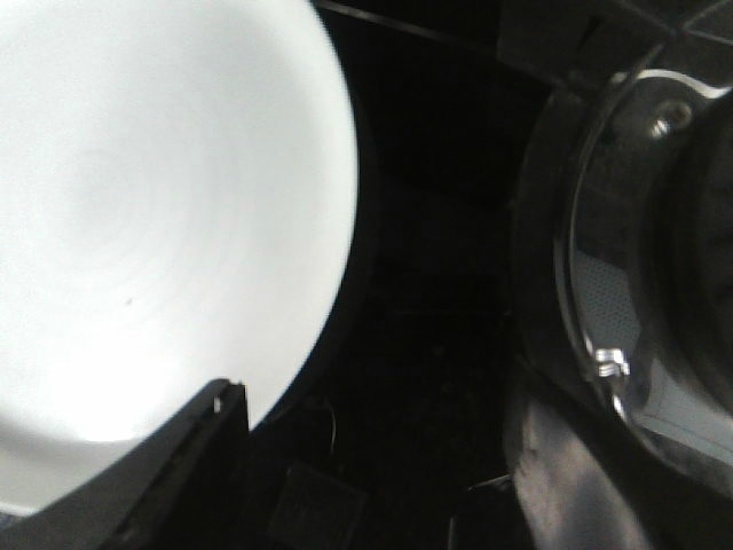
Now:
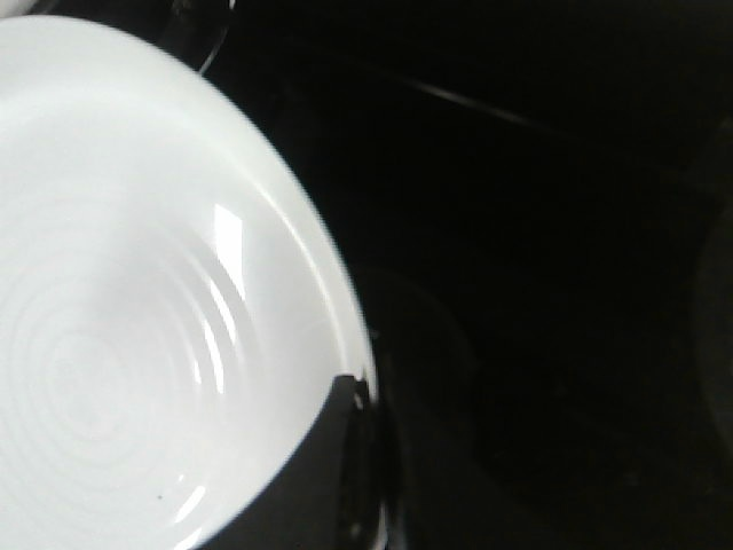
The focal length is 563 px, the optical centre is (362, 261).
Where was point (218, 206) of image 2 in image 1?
out of view
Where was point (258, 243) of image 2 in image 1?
out of view
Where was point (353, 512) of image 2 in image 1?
on the gripper
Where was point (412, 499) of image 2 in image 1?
on the gripper
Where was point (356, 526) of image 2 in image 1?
on the gripper
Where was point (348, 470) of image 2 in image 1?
on the gripper
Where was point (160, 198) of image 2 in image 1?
out of view
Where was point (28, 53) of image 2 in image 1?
out of view
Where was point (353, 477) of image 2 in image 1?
on the gripper
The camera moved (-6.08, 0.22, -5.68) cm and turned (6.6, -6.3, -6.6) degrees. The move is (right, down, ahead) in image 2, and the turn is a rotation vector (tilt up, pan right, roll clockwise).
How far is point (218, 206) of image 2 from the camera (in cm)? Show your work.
Same point in image 1: out of view, so can't triangulate
Depth by eye ≈ 12.8 cm
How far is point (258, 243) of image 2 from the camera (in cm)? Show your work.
Same point in image 1: out of view, so can't triangulate
Depth by eye ≈ 12.7 cm
